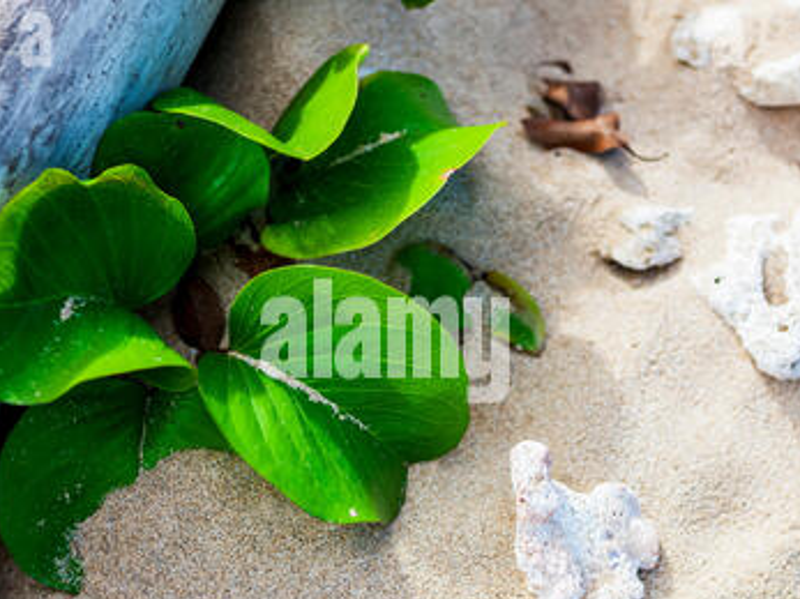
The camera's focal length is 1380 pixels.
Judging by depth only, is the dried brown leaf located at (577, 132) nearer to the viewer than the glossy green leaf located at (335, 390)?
No
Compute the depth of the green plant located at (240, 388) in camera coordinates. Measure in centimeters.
39.3 centimeters
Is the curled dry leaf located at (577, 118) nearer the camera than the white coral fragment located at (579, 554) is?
No
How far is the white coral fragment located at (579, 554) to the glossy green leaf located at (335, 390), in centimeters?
8.5 centimeters
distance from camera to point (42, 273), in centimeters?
37.7 centimeters
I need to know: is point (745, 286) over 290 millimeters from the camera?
Yes
